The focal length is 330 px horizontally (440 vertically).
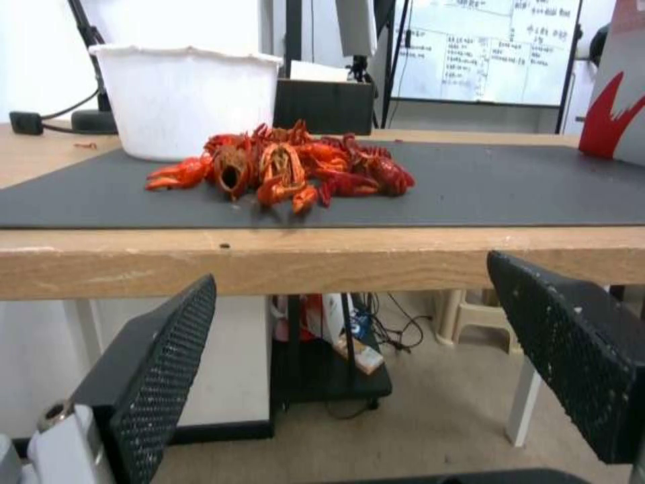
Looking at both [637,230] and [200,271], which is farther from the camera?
[637,230]

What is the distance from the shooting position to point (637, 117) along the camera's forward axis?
0.460 m

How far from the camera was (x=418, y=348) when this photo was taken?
1465mm

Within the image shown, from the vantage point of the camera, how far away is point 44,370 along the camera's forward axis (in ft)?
3.117

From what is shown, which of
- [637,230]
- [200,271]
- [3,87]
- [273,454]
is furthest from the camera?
[273,454]

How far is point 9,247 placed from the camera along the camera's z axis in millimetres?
181

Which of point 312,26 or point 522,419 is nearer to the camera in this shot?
point 522,419

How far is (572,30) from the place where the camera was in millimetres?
2629

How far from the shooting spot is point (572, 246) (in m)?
0.205

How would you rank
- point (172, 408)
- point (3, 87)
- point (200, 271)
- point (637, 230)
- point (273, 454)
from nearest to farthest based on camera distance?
point (172, 408)
point (200, 271)
point (637, 230)
point (3, 87)
point (273, 454)

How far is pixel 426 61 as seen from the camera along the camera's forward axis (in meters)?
2.553

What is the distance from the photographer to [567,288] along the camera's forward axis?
0.285 ft

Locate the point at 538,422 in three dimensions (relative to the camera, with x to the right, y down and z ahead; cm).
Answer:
(77.1, 47.8, 115.0)

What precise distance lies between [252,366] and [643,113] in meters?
0.964

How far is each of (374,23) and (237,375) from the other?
3.552 ft

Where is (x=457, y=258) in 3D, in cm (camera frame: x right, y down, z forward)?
(8.2, 0.7, 19.8)

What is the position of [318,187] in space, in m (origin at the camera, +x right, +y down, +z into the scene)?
(-0.003, -0.036, 0.278)

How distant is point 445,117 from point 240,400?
2732 mm

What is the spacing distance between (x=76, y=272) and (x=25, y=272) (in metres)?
0.028

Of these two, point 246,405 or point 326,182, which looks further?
point 246,405

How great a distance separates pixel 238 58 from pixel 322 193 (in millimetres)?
173

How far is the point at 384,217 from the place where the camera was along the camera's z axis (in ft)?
0.769

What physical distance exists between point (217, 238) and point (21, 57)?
0.830m
